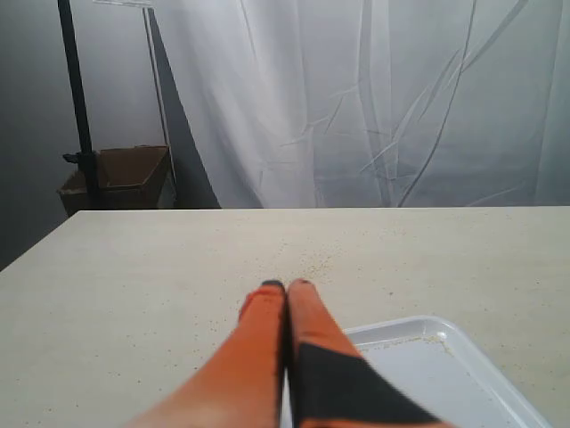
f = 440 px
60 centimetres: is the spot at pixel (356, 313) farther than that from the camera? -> No.
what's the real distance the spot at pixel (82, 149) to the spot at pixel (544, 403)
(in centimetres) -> ~87.3 centimetres
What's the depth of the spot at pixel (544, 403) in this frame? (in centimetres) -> 35.3 centimetres.
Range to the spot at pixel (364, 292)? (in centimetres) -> The camera is 50.6 centimetres from the spot at pixel (364, 292).
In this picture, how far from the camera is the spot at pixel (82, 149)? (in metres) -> About 0.908 metres from the camera.
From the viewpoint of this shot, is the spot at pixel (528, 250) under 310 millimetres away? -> No.
